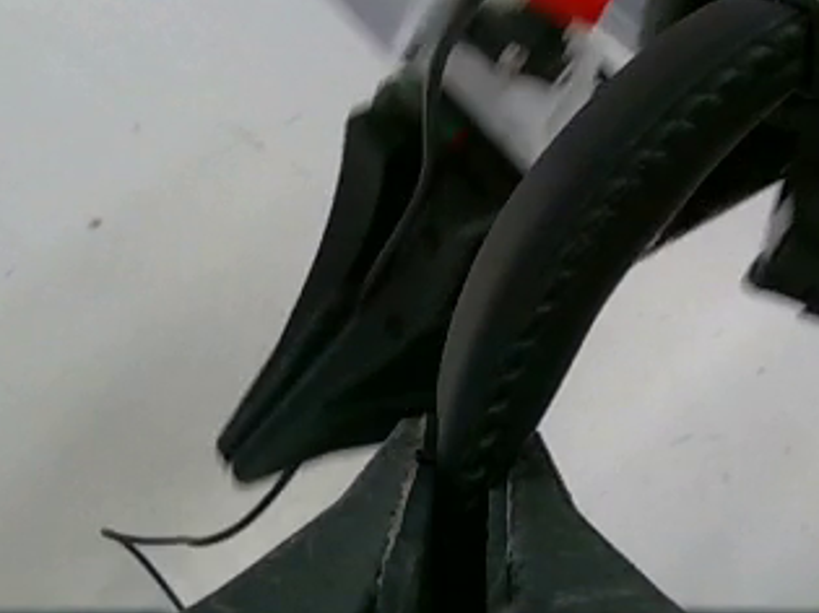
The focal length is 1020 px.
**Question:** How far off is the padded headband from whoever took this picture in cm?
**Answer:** 11.2 centimeters, roughly.

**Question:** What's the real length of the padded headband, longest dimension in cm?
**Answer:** It's about 6.0 centimeters long.

